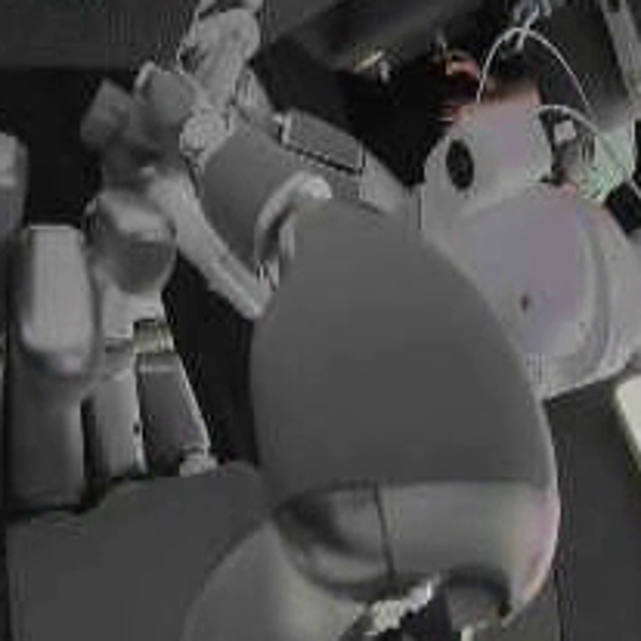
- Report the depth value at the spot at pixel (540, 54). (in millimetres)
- Estimated at 1083 mm.
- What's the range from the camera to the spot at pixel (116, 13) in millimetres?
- It's roughly 311 mm from the lens.
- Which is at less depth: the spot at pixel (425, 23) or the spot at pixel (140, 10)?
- The spot at pixel (140, 10) is nearer.
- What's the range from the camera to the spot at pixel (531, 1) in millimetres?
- Somewhere near 1036 mm.
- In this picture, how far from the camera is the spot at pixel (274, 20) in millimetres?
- About 550 mm from the camera.
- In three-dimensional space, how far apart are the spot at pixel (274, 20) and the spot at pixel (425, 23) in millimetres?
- Just about 940 mm.
